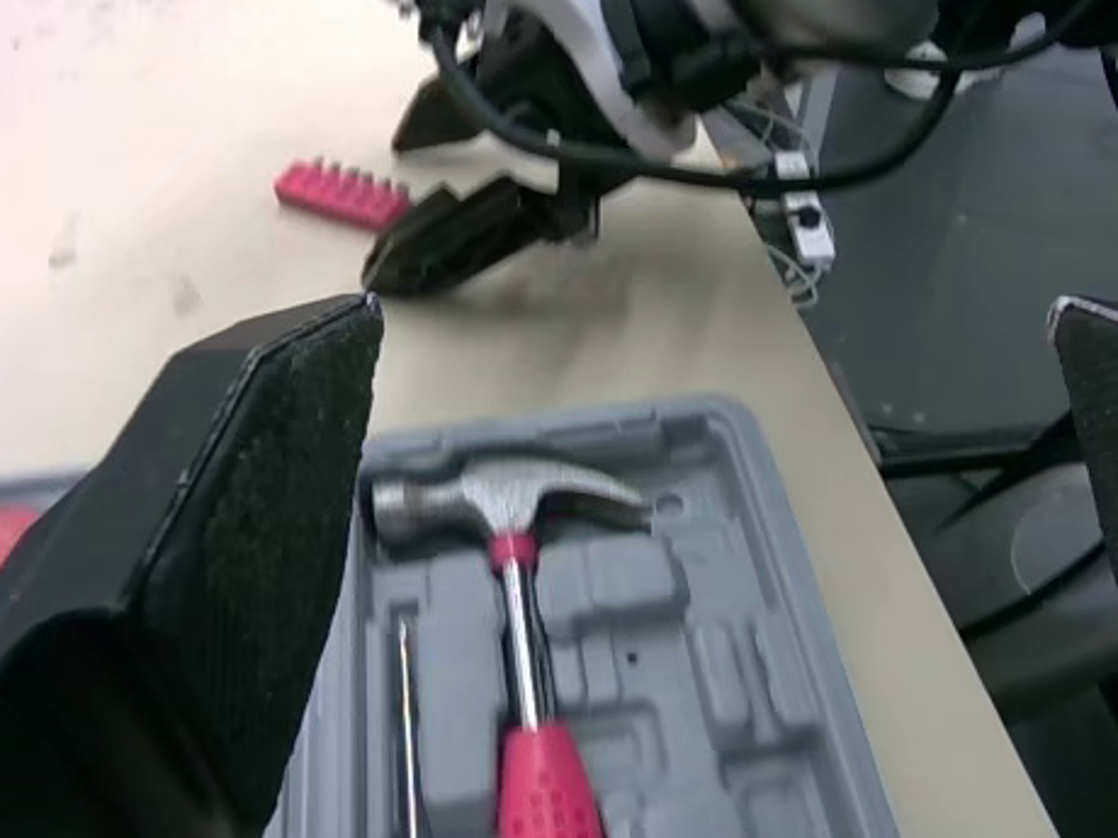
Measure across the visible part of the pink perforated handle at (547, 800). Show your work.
Actual span ≈ 2.0 cm
Endpoints: (499, 800), (594, 800)
Span in the image = 594 - 499 = 95 px
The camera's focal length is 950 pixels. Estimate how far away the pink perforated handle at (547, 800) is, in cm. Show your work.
Depth = focal length × actual span / span in the image = 950 × 2.0 / 95 = 20.0 cm
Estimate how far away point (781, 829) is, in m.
0.212
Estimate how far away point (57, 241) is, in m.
0.359
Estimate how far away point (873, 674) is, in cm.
24.8
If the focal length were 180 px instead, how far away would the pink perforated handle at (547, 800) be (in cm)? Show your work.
Depth = focal length × actual span / span in the image = 180 × 2.0 / 95 = 3.8 cm
